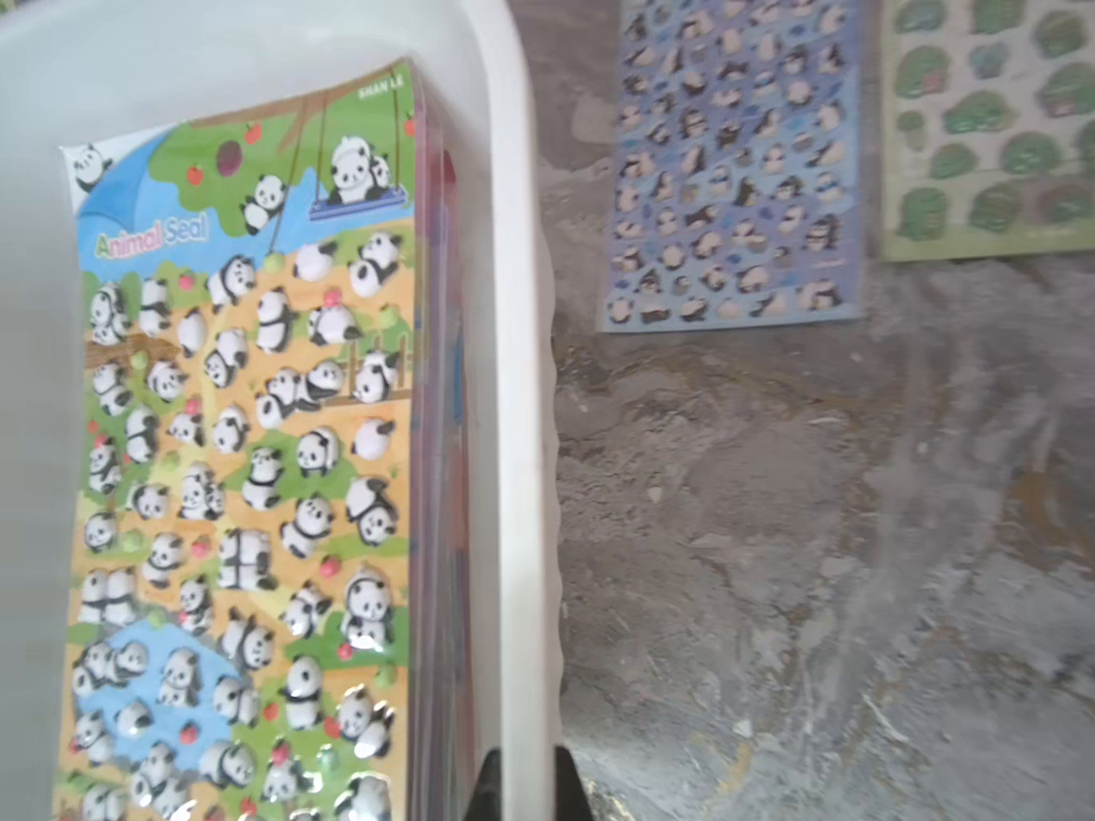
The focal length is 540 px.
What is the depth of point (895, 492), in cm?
19.2
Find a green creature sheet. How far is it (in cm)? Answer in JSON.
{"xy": [1067, 114], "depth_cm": 18.6}
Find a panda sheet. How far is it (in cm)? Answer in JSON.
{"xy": [229, 805], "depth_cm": 11.4}
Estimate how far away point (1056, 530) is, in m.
0.175
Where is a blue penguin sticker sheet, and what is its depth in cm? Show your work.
Location: (736, 205)
Edges: (616, 166), (858, 166)
Size in the image = 858 - 616 = 242 px
Actual size ≈ 9.8 cm
Depth = focal length · actual size / size in the image = 540 · 9.8 / 242 = 21.9 cm
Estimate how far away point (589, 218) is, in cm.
24.8
